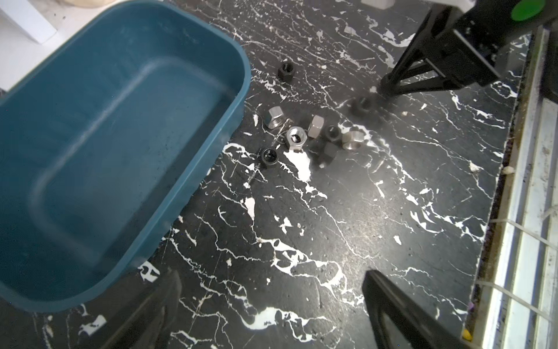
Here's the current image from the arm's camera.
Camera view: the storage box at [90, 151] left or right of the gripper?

Left

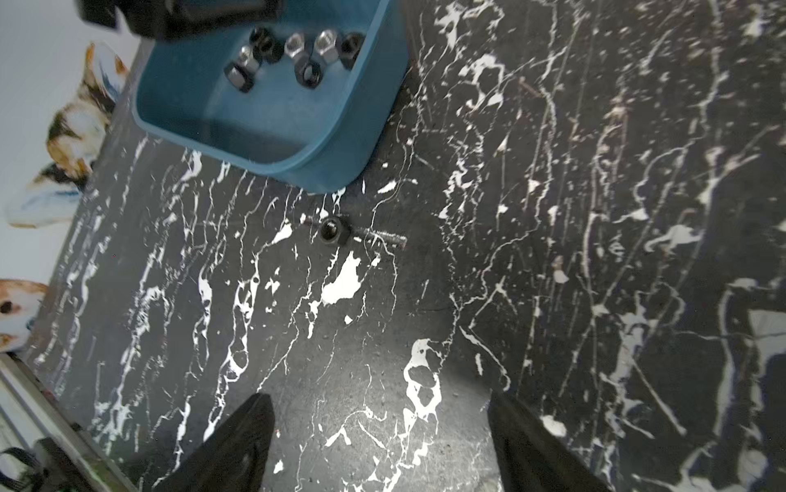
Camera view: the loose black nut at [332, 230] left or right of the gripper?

Left

